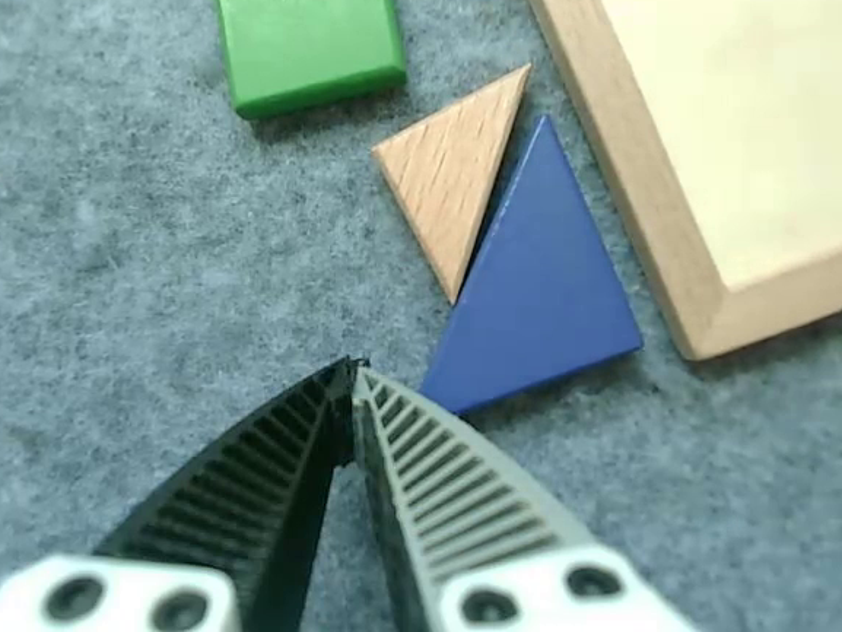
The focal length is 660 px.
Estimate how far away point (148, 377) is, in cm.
13.7
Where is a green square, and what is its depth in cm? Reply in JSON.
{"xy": [310, 29], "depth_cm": 12.9}
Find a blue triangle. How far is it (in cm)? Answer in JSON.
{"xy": [540, 314], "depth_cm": 12.0}
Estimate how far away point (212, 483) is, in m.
0.094
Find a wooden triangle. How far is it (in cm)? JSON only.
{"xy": [439, 164], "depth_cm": 12.4}
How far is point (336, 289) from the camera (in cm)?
13.4
